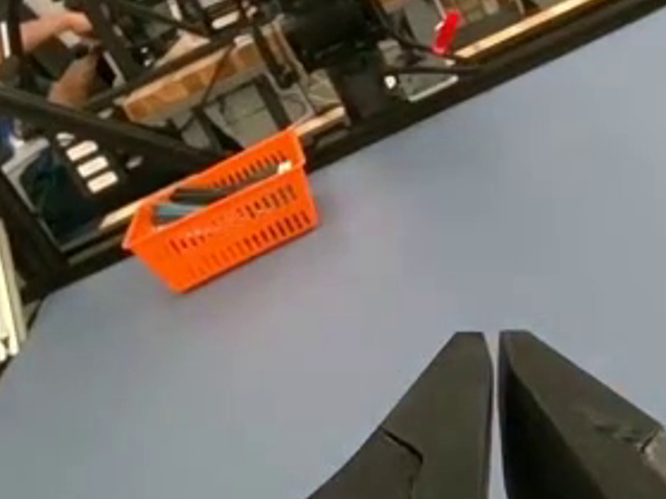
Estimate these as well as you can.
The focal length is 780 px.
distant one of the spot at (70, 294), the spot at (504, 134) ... spot at (70, 294)
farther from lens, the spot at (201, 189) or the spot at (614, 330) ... spot at (201, 189)
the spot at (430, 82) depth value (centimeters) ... 74.8
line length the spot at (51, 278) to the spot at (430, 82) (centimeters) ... 41.7
